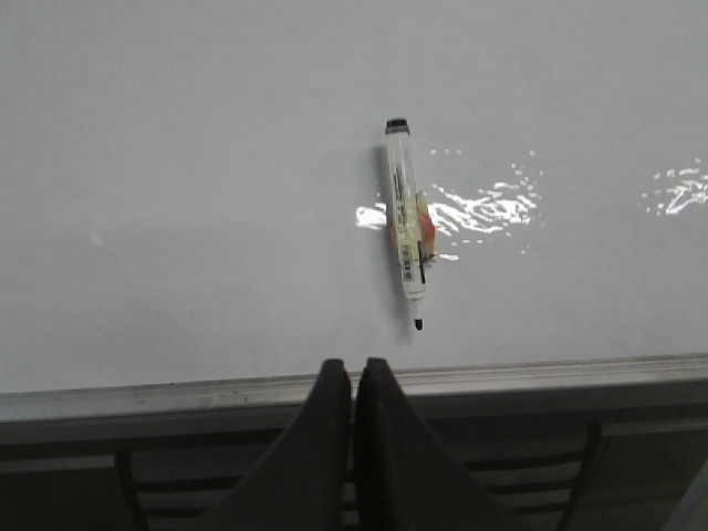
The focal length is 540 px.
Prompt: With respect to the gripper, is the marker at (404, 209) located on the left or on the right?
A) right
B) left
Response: A)

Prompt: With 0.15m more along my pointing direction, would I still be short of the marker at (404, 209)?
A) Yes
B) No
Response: A)

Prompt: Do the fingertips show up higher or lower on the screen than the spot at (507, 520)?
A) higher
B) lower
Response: A)

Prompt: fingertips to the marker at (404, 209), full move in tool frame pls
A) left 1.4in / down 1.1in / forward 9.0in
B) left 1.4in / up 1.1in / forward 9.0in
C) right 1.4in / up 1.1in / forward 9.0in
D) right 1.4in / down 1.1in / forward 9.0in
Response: D)

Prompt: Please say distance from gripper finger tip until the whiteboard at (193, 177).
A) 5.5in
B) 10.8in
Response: B)

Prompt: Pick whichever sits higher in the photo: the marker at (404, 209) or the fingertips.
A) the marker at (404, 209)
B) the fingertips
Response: A)

